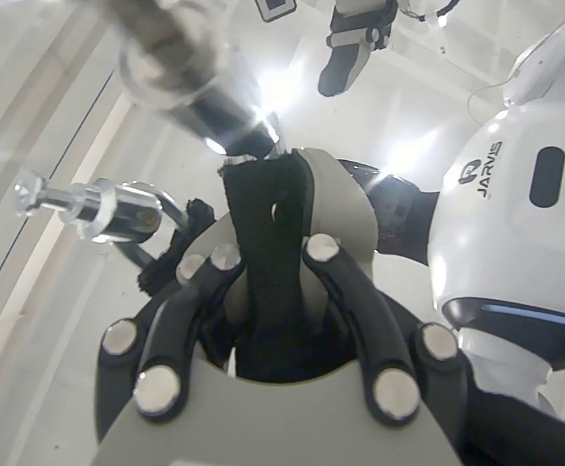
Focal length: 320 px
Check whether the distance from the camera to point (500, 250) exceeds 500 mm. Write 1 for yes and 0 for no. 0
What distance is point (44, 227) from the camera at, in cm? 312.3 cm
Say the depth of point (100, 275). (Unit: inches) 135.9 in
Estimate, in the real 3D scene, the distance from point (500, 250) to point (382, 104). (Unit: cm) 387.6 cm
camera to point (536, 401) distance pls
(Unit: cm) 36.3 cm
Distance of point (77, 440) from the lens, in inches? 144.9 in
